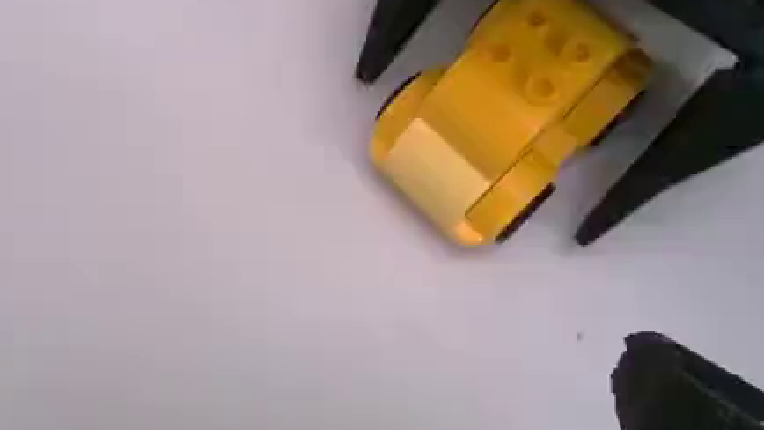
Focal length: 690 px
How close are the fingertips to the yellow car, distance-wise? 13.6 cm
